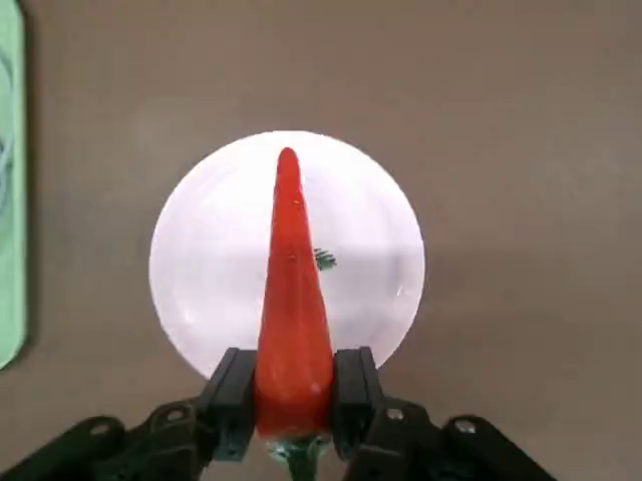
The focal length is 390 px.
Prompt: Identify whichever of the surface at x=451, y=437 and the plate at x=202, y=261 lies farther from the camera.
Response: the plate at x=202, y=261

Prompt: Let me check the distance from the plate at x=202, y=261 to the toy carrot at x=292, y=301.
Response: 145 millimetres

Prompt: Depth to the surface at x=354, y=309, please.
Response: 280 millimetres

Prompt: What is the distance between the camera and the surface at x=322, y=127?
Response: 275 millimetres

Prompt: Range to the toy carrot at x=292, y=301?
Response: 139 millimetres

